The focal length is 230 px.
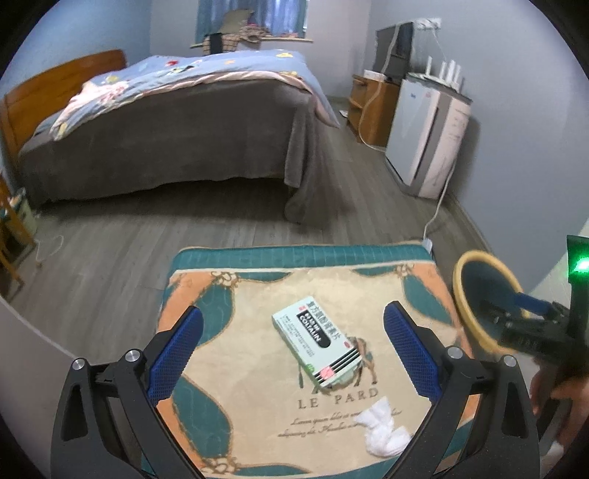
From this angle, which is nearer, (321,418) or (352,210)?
(321,418)

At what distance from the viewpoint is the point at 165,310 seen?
0.308 metres

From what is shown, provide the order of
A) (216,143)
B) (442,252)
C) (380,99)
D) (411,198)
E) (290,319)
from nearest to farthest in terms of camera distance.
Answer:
(290,319) → (216,143) → (442,252) → (411,198) → (380,99)

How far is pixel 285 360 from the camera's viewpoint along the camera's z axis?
28.4 centimetres

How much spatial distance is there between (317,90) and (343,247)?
540mm

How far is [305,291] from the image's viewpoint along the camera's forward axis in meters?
0.362

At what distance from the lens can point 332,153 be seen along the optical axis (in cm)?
129.7

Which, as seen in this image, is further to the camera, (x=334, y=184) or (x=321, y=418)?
(x=334, y=184)

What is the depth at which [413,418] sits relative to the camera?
0.213 meters

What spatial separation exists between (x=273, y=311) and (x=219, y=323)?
0.084m

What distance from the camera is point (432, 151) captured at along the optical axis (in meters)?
0.855

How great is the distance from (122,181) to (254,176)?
0.615 metres

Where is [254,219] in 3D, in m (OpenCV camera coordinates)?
(-0.151, -0.088, 0.823)

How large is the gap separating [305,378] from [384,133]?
163.4cm

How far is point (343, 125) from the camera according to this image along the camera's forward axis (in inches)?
70.33

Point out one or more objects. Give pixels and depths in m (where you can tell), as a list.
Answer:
- pale green medicine box (319, 347): 0.281 m
- crumpled white tissue (383, 429)
- patterned rug (258, 387): 0.253 m
- bed (173, 122): 0.612 m
- white appliance (431, 144): 0.832 m

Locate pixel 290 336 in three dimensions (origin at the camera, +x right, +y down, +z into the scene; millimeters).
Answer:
(-6, 127, 291)

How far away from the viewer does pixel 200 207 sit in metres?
0.852
